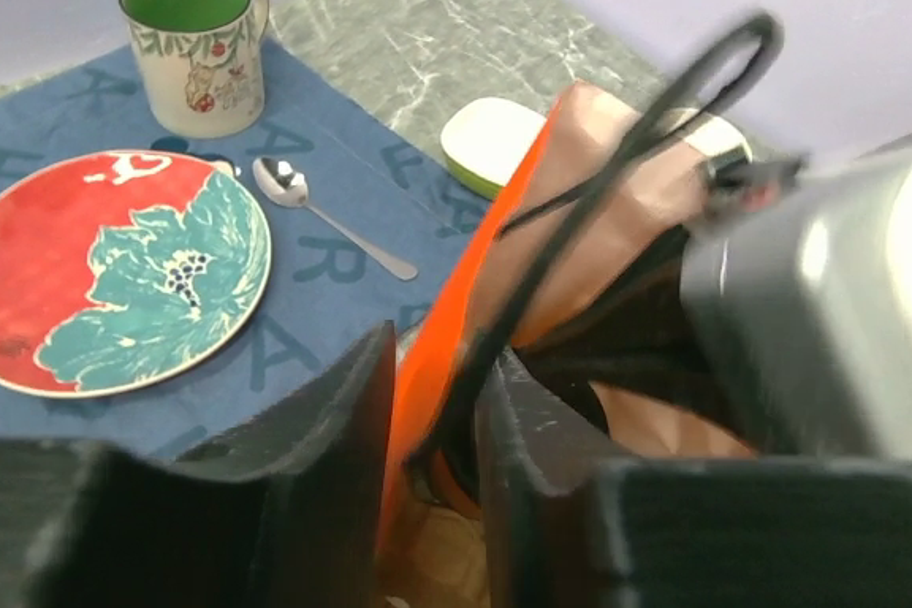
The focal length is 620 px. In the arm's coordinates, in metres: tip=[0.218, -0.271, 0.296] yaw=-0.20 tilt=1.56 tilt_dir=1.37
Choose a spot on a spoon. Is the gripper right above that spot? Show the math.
Spoon: at (326, 216)
Spot straight below the gripper: (375, 587)
Gap right in the image ~ -0.066 m
Gap up in the image ~ 0.279 m
Image right, in the arm's axes = (cos(yaw), sin(yaw)) = (cos(-0.20), sin(-0.20)) = (0.980, -0.199)
Image up, in the arm's axes = (-sin(yaw), cos(yaw)) = (0.199, 0.980)
Move = gap right * image right + gap up * image up = -0.066 * (0.980, -0.199) + 0.279 * (0.199, 0.980) = (-0.009, 0.287) m
Goal = tip + move = (0.218, -0.271) + (-0.009, 0.287) = (0.209, 0.016) m
Length of the move = sqrt((-0.009)**2 + 0.287**2) = 0.287 m
Lined up (within 0.02 m)? 0.287 >= 0.02, so no
